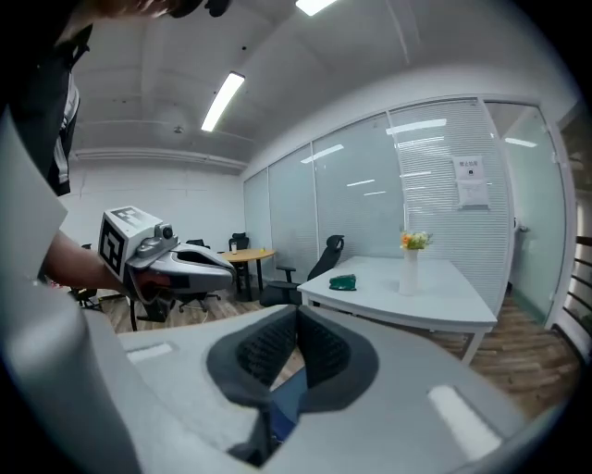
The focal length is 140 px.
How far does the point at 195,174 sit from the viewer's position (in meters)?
2.622

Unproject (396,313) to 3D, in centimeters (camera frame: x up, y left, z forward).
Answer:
(-31.7, -40.7, 46.5)

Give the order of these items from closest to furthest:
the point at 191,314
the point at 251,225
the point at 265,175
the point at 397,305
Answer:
1. the point at 397,305
2. the point at 191,314
3. the point at 265,175
4. the point at 251,225

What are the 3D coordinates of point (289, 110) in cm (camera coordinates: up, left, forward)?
(236.7, 16.1, 206.1)

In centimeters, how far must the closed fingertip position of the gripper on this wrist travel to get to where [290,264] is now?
233.5

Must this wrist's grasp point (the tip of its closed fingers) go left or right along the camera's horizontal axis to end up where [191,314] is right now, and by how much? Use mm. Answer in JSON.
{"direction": "left", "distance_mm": 1507}

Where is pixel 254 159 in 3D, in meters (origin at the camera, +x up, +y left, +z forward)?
(1.797, 1.014, 2.895)

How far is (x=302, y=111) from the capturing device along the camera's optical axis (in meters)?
1.881

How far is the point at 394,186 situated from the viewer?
1243 millimetres

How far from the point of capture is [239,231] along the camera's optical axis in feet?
11.080

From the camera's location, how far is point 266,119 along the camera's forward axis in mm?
2519

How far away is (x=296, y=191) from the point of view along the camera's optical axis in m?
2.157

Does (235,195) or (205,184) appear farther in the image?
(235,195)

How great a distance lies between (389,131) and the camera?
115.9 centimetres

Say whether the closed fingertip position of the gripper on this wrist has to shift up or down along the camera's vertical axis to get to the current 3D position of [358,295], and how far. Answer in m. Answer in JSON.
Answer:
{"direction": "down", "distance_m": 0.256}

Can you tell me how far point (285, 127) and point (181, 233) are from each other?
3.026 metres

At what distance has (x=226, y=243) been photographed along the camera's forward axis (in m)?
3.162

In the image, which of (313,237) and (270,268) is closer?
(313,237)

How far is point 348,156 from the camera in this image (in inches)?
60.53

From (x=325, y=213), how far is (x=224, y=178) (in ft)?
9.160

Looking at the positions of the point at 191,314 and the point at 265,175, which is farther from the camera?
the point at 265,175

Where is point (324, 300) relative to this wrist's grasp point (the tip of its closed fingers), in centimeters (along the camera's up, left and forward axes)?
(-30.1, -15.0, 62.5)

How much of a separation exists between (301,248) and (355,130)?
1.832 m

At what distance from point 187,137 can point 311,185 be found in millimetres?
3147

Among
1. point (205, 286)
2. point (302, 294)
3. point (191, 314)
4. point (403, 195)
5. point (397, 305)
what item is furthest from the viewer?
point (191, 314)

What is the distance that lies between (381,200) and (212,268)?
5.342 ft

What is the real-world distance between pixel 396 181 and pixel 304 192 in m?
1.250
